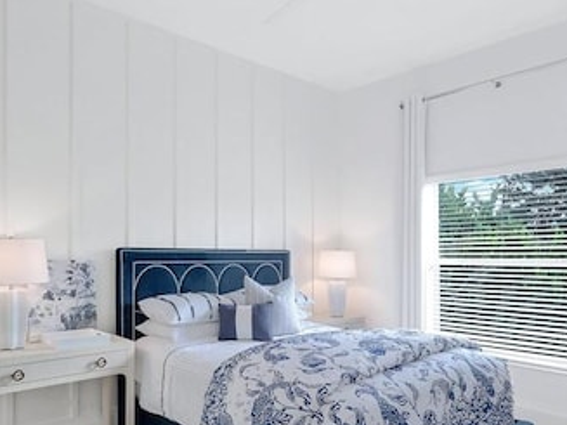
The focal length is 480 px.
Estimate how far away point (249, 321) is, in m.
3.172
